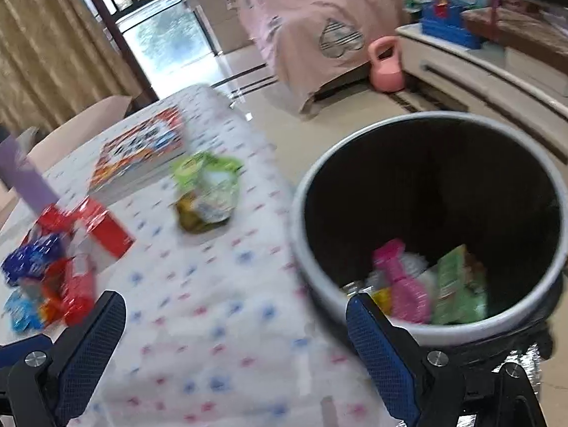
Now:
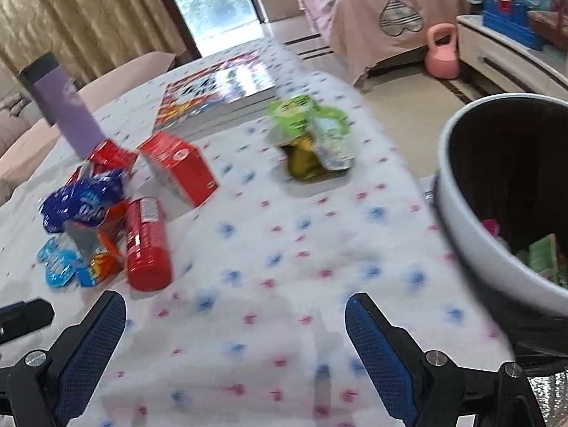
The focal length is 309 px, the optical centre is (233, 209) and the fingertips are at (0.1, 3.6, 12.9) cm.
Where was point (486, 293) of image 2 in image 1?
[333, 324]
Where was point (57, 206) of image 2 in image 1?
[15, 264]
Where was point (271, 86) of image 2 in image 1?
[185, 141]
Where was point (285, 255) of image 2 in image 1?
[172, 297]
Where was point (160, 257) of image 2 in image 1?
[87, 304]
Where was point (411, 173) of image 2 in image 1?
[284, 216]
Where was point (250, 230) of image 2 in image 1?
[151, 277]
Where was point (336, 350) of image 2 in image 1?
[201, 371]
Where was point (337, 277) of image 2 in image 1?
[209, 314]
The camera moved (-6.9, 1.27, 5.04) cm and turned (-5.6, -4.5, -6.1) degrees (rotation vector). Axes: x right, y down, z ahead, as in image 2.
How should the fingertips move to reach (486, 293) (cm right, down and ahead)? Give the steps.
Same point in image 1: (333, 324)
Lens distortion: too large to triangulate
Depth by eye ≈ 11.7 cm
Right of the camera ≈ 13.3 cm
Down from the camera ≈ 4.4 cm
Offset = (right, down, depth) − fingertips = (13.3, 4.4, 11.7) − (0.1, 3.6, 12.9) = (13.2, 0.8, -1.2) cm
Would closing now pinch that exact spot? no
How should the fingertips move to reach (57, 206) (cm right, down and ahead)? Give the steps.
Same point in image 1: (15, 264)
Lens distortion: too large to triangulate
Depth by eye ≈ 28.0 cm
Right of the camera ≈ -18.0 cm
Down from the camera ≈ -0.4 cm
Offset = (right, down, depth) − fingertips = (-18.0, -0.4, 28.0) − (0.1, 3.6, 12.9) = (-18.1, -4.0, 15.1) cm
Would closing now pinch that exact spot? no
